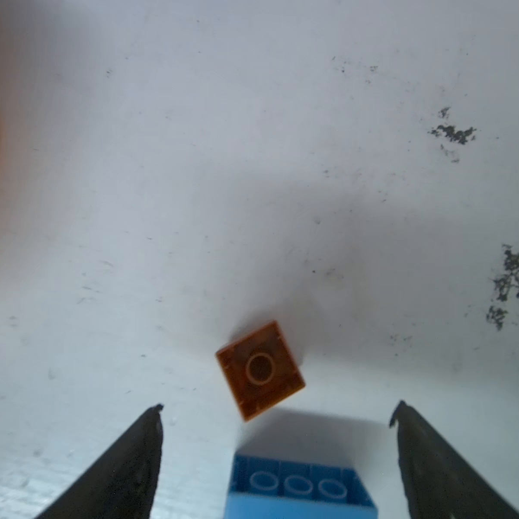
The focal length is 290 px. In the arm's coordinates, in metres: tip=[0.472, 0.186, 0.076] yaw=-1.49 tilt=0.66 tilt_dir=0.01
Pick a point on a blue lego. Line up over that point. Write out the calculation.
Blue lego: pixel (299, 489)
Spot straight below the gripper: (277, 391)
Error right in the picture ≈ 0.012 m
Error up in the picture ≈ -0.044 m
Picture right, in the arm's axes = (cos(yaw), sin(yaw)) = (cos(-1.49), sin(-1.49)) = (0.081, -0.997)
Picture up, in the arm's axes = (-sin(yaw), cos(yaw)) = (0.997, 0.081)
Move = error right × picture right + error up × picture up = 0.012 × (0.081, -0.997) + (-0.044) × (0.997, 0.081) = (-0.043, -0.016) m
Target = tip + move = (0.472, 0.186) + (-0.043, -0.016) = (0.429, 0.170) m
Length of the move = √((-0.043)² + (-0.016)²) = 0.046 m
Lined up already (within 0.02 m)? 0.046 ≥ 0.02, so no
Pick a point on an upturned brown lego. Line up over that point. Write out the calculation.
Upturned brown lego: pixel (260, 368)
Spot straight below the gripper: (277, 391)
Error right in the picture ≈ -0.007 m
Error up in the picture ≈ 0.009 m
Picture right, in the arm's axes = (cos(yaw), sin(yaw)) = (cos(-1.49), sin(-1.49)) = (0.081, -0.997)
Picture up, in the arm's axes = (-sin(yaw), cos(yaw)) = (0.997, 0.081)
Move = error right × picture right + error up × picture up = -0.007 × (0.081, -0.997) + 0.009 × (0.997, 0.081) = (0.008, 0.008) m
Target = tip + move = (0.472, 0.186) + (0.008, 0.008) = (0.480, 0.194) m
Length of the move = √(0.008² + 0.008²) = 0.011 m
Lined up already (within 0.02 m)? 0.011 < 0.02, so yes
